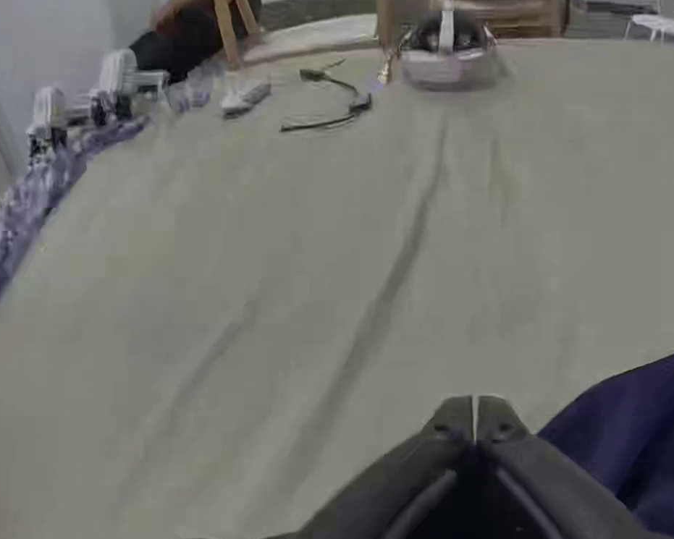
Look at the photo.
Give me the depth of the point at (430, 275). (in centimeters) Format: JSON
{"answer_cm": 39.7}
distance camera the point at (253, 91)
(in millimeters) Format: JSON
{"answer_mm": 826}
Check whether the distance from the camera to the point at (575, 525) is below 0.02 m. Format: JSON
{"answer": false}
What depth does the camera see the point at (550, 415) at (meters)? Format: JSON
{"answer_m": 0.272}
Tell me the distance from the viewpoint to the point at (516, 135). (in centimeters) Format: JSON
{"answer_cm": 53.9}
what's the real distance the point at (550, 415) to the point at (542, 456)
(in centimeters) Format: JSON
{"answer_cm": 23.8}
